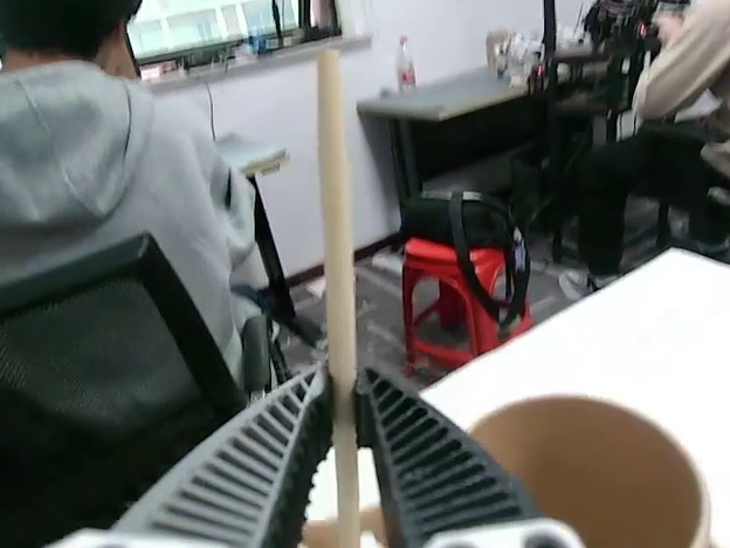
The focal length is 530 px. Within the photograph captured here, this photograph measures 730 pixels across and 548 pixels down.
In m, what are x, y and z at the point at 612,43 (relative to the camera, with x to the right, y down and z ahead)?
(0.908, -0.845, 1.978)

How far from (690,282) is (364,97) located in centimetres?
205.1

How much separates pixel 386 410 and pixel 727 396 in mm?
416

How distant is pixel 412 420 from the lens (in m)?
0.10

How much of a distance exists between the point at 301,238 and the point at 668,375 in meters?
1.92

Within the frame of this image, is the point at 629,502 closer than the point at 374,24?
Yes

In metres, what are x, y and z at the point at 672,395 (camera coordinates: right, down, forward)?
(0.242, 0.095, 0.427)

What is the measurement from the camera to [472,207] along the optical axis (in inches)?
57.65

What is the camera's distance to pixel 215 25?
209.7 centimetres

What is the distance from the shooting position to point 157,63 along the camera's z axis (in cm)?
201.3

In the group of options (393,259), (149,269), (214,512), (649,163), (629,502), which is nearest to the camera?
(214,512)

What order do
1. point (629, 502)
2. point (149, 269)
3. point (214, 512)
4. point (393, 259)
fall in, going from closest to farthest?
point (214, 512)
point (629, 502)
point (149, 269)
point (393, 259)

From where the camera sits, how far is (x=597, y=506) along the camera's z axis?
0.647ft

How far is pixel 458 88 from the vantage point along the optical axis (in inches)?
92.00

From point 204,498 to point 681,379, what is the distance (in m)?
0.45

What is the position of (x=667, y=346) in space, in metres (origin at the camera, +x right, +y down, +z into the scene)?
(0.263, 0.063, 0.472)

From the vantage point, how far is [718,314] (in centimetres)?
49.4

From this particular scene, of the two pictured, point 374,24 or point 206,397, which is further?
point 374,24

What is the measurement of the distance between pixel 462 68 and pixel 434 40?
0.22m

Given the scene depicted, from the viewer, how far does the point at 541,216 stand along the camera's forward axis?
7.128ft

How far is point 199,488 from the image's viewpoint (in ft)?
0.28

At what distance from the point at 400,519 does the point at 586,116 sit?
225.6cm

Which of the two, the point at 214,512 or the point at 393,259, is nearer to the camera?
the point at 214,512
